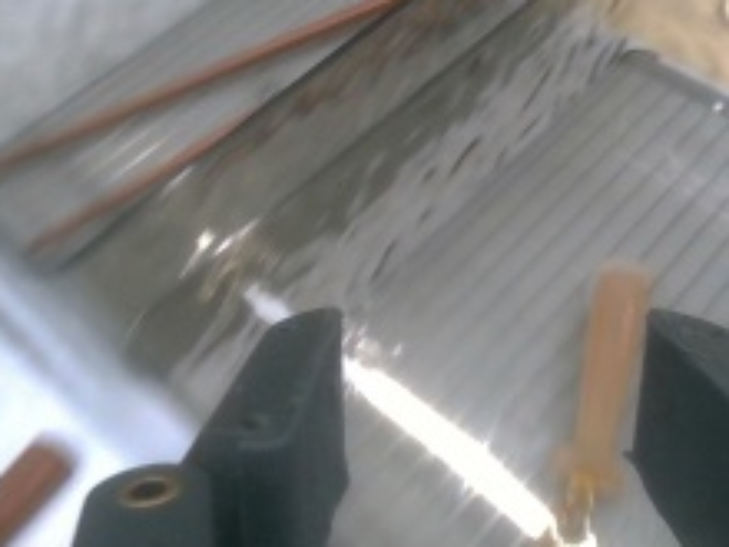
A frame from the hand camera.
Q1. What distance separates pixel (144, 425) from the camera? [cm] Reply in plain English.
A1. The camera sees pixel (144, 425) at a depth of 25.7 cm.

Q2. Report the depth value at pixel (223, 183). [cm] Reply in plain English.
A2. Seen from the camera, pixel (223, 183) lies at a depth of 22.3 cm.

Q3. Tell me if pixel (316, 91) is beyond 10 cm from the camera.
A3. yes

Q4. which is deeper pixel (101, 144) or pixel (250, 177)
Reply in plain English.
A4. In this photo, of pixel (101, 144) and pixel (250, 177), the more distant one is pixel (101, 144).

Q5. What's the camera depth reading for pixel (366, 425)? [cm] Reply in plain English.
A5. From the viewpoint of this photo, pixel (366, 425) is 24.5 cm away.

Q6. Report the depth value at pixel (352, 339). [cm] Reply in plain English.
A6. In this image, the depth of pixel (352, 339) is roughly 26.3 cm.

